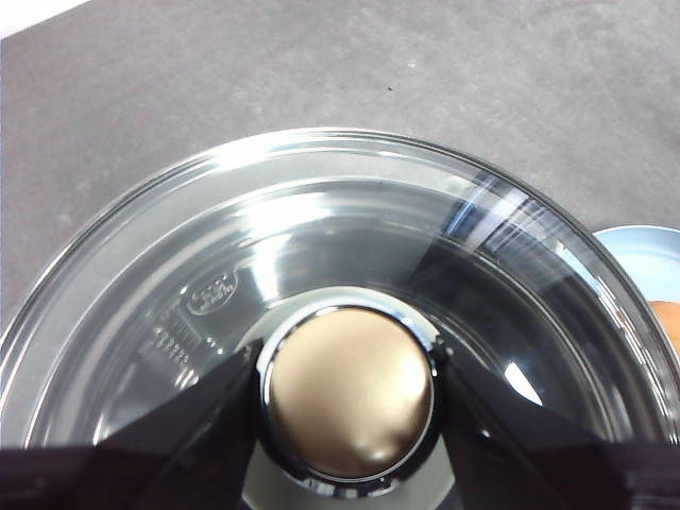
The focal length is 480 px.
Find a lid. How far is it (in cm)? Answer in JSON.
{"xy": [266, 220], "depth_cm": 17.9}
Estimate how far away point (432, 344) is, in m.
0.12
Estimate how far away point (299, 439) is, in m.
0.10
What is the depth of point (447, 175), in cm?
17.8
